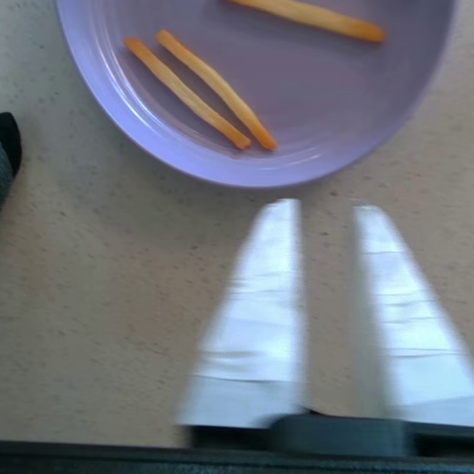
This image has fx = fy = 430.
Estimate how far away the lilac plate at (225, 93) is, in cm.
22.2
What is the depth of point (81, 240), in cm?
26.3
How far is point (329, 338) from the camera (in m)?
0.279
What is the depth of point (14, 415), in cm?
29.0
